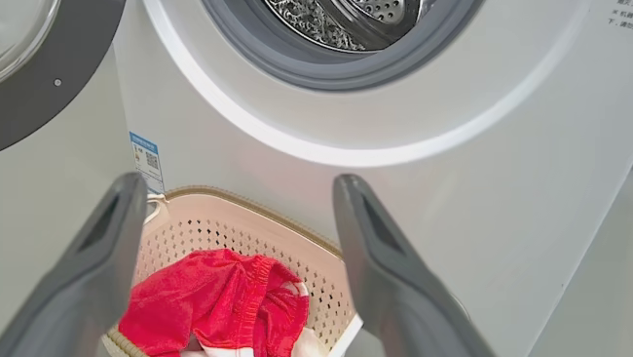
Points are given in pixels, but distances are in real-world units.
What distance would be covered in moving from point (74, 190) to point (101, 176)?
0.053 m

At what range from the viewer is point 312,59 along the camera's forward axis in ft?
1.598

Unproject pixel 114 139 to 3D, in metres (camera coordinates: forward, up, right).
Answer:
(0.881, 0.073, -0.387)

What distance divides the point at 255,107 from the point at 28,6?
0.840 ft

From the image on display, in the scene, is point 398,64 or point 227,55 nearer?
point 398,64

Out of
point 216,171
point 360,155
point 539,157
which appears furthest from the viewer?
point 216,171

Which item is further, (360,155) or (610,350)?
(610,350)

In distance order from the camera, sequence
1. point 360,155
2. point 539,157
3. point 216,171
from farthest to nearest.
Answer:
1. point 216,171
2. point 360,155
3. point 539,157

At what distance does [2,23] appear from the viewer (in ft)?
1.287

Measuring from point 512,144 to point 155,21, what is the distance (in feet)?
1.278

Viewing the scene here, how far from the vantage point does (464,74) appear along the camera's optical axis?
405 mm

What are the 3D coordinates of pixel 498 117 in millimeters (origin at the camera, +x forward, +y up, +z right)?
(393, 47, 134)

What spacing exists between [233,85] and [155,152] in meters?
0.194

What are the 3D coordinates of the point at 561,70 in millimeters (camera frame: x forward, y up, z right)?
(353, 73, 161)

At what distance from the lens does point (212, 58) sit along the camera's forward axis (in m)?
0.536

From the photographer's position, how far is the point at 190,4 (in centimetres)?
51.2

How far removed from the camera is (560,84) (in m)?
0.359

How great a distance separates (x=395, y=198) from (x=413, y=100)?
0.313 feet

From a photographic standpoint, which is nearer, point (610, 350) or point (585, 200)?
point (585, 200)

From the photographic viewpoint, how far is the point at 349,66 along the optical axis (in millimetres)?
453

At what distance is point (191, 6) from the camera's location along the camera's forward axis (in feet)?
1.678

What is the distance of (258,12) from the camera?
52.9 centimetres

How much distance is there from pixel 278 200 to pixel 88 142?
0.501 m
